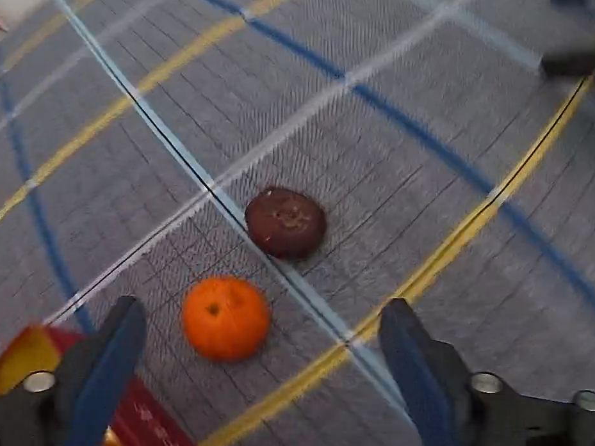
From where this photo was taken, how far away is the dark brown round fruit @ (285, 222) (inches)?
6.9 inches

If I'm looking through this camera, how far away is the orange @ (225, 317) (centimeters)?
15.8 centimeters

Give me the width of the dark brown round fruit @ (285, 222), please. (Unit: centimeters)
3.7 centimeters

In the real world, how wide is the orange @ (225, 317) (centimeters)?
3.7 centimeters

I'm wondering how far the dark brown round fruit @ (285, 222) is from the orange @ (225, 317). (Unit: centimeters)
4.9 centimeters

